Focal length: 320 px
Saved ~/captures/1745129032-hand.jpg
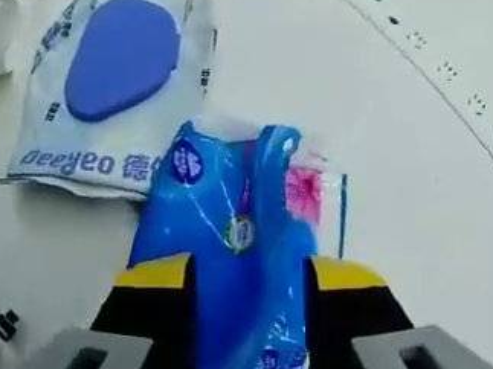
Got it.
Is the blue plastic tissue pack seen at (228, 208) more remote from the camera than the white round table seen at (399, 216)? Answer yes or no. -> no
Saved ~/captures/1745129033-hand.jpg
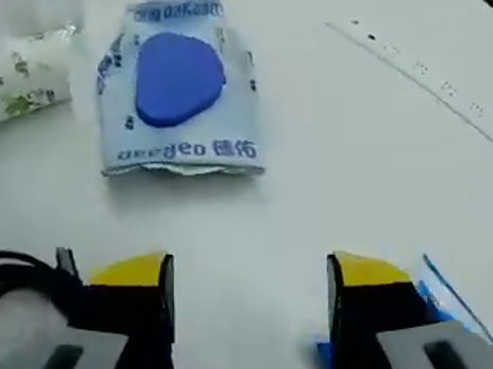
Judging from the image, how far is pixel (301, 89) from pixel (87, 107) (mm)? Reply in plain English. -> Pixel (301, 89) and pixel (87, 107) sit about 186 mm from each other.
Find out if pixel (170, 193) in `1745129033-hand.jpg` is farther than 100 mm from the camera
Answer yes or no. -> yes
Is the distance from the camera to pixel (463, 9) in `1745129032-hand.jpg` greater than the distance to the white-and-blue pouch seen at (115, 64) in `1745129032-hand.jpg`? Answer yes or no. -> yes
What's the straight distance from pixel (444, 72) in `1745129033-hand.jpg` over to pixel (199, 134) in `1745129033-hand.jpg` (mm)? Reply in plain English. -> Between pixel (444, 72) in `1745129033-hand.jpg` and pixel (199, 134) in `1745129033-hand.jpg`, the distance is 320 mm.
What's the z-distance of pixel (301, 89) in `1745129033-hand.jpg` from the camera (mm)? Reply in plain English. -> Pixel (301, 89) in `1745129033-hand.jpg` is at a depth of 277 mm.
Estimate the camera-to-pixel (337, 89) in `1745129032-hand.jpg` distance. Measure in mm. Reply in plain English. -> The distance from the camera to pixel (337, 89) in `1745129032-hand.jpg` is 218 mm.
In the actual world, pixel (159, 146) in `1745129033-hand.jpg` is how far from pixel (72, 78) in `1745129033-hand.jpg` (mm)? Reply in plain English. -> The distance from pixel (159, 146) in `1745129033-hand.jpg` to pixel (72, 78) in `1745129033-hand.jpg` is 129 mm.
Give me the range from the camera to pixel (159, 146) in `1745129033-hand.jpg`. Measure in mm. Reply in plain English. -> Measured from the camera, pixel (159, 146) in `1745129033-hand.jpg` is 206 mm away.
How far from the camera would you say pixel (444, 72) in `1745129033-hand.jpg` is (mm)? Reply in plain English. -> Along the camera's viewing axis, pixel (444, 72) in `1745129033-hand.jpg` is 332 mm out.
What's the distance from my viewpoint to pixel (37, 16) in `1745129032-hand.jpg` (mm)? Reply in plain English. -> From the lens, pixel (37, 16) in `1745129032-hand.jpg` is about 211 mm away.
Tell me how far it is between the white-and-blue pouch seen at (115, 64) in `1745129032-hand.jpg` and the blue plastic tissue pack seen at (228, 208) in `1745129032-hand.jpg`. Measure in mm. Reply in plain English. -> Taking depth into account, the white-and-blue pouch seen at (115, 64) in `1745129032-hand.jpg` and the blue plastic tissue pack seen at (228, 208) in `1745129032-hand.jpg` are 122 mm apart.
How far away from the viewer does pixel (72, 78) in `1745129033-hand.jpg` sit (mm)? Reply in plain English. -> Pixel (72, 78) in `1745129033-hand.jpg` lies at roughly 250 mm from the camera.
